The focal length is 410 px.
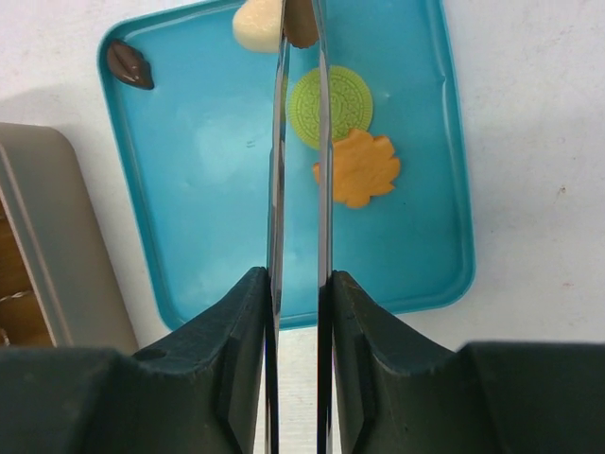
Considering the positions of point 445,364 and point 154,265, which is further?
point 154,265

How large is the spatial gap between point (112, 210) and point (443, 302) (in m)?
0.20

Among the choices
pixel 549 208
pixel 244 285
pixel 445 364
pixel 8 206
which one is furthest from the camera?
pixel 549 208

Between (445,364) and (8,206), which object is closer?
(445,364)

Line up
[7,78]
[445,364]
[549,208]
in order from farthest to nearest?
[7,78] → [549,208] → [445,364]

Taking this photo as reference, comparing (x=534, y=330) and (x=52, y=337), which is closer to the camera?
(x=52, y=337)

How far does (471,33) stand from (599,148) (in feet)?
0.30

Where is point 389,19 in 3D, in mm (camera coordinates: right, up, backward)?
(46, 108, -212)

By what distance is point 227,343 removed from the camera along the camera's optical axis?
0.262 ft

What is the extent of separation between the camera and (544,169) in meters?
0.22

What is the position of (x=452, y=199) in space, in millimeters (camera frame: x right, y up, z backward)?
(82, 15, -224)

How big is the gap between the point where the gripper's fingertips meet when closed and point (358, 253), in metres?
0.09

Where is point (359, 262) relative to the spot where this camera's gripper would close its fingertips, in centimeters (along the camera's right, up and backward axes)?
(3.5, -0.2, -8.6)

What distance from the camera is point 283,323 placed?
247 millimetres

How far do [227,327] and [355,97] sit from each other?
158mm

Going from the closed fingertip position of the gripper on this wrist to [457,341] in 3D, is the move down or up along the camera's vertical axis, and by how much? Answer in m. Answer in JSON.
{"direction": "down", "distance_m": 0.049}

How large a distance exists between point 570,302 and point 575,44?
13.7 centimetres

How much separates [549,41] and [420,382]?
22.8 centimetres

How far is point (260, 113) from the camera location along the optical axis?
22.8 centimetres

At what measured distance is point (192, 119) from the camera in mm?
234

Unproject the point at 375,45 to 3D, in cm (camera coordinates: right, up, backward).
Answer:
(3.9, 9.5, -21.5)

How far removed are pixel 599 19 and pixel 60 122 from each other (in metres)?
0.30

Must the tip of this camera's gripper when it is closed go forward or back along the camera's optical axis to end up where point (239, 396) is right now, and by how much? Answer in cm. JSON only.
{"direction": "back", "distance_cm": 6.9}

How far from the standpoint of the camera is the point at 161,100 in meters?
0.23

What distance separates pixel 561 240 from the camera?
22.1cm

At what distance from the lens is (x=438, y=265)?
0.23 metres

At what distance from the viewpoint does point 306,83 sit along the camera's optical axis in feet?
0.70
